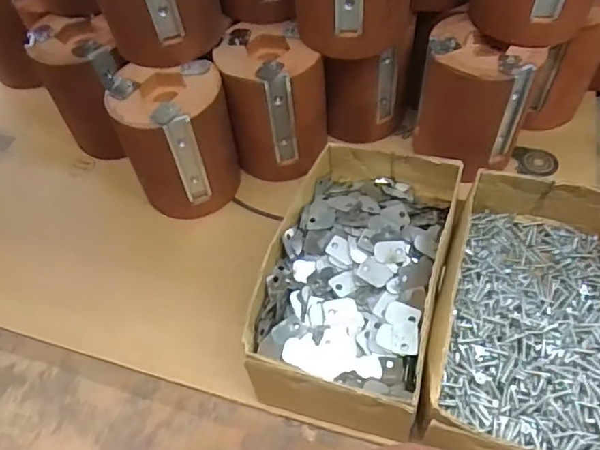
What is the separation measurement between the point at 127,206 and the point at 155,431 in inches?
7.15

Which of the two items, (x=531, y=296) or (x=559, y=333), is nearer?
(x=559, y=333)

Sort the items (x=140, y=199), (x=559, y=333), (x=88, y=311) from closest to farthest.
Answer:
(x=559, y=333) < (x=88, y=311) < (x=140, y=199)

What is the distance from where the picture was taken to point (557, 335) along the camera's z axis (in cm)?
31.0

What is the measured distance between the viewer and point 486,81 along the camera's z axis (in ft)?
1.132

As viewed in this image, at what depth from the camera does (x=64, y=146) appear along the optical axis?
469 mm

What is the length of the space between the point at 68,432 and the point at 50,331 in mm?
77

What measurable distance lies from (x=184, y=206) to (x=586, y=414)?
0.948 ft

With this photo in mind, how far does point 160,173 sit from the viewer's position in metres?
0.370

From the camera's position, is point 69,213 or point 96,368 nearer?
point 96,368

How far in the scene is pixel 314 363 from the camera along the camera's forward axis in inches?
12.14

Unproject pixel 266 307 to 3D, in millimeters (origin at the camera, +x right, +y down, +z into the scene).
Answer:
(-21, 50, 325)

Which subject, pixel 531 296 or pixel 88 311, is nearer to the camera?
pixel 531 296

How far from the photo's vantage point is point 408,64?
421mm

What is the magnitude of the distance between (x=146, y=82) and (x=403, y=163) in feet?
0.614

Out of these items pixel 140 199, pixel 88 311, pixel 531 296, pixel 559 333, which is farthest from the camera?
pixel 140 199

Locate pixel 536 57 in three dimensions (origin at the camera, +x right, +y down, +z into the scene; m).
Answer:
(0.156, -0.111, 0.350)

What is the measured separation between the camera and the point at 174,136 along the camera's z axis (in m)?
0.353

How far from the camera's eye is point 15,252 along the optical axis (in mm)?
423

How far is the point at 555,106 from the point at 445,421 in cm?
29.1

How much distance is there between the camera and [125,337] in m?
0.373

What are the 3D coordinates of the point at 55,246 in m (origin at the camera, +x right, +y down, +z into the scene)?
(-0.195, 0.017, 0.423)

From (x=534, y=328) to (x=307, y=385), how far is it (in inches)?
5.55
